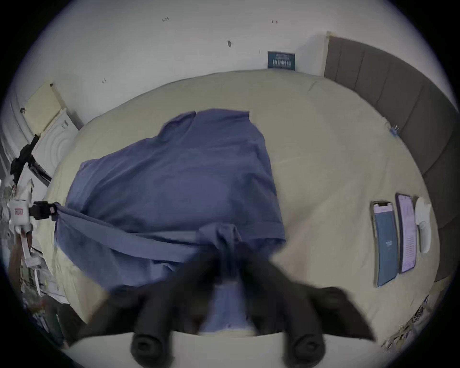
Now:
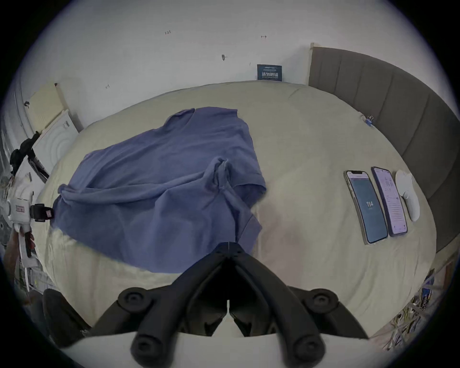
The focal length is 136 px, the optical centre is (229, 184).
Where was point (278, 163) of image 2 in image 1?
[302, 197]
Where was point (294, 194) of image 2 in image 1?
[317, 241]
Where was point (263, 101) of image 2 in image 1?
[279, 97]
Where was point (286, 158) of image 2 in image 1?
[311, 188]
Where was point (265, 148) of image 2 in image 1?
[286, 172]
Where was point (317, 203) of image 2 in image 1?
[338, 250]
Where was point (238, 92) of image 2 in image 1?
[249, 85]
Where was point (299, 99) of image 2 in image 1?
[319, 95]
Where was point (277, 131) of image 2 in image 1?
[299, 145]
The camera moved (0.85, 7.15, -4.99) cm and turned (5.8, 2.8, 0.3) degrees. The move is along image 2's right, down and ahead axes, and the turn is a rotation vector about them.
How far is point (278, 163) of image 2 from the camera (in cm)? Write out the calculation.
In image 1: (302, 197)
Lens distortion: too large to triangulate
Estimated depth ≈ 22.7 cm
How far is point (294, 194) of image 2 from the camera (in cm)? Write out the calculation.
In image 1: (317, 241)
Lens distortion: too large to triangulate
Estimated depth ≈ 18.9 cm
